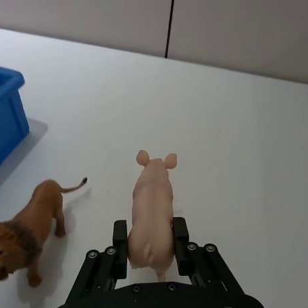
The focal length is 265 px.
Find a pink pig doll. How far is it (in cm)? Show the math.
Pixel: (151, 208)
Opposite edges: (132, 215), (173, 216)
Size in the image = sqrt((173 - 132)^2 + (216 - 215)^2) = 41 px
Real size: about 2.6 cm
Depth = focal length * real size / size in the image = 265 * 2.6 / 41 = 16.8 cm
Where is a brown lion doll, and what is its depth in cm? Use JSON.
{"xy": [23, 231], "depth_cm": 16.1}
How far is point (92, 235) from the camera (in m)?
0.230
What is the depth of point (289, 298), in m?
0.203
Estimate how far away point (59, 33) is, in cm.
51.1
